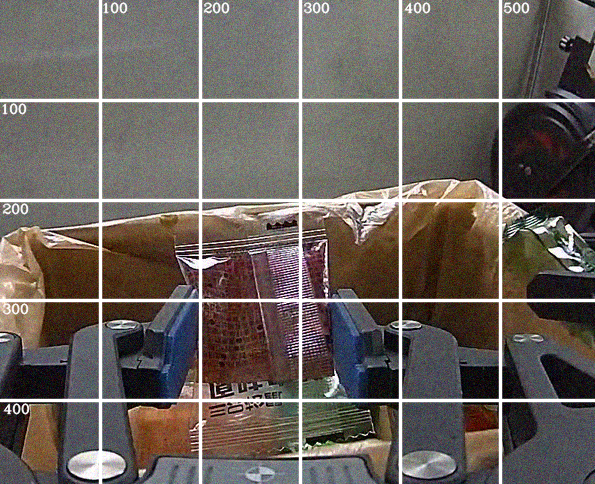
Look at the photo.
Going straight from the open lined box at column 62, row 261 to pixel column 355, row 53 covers 141.2 cm.
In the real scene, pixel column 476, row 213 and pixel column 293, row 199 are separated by 134.6 cm, point to point.
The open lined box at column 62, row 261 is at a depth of 29.7 cm.
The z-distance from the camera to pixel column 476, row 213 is 36.1 cm.
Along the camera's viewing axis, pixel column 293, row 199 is 169.6 cm out.
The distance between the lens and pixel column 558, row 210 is 161.0 cm.
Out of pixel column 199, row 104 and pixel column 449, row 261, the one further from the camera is pixel column 199, row 104.
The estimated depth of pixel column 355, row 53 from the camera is 155.8 cm.
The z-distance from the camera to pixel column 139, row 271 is 31.8 cm.
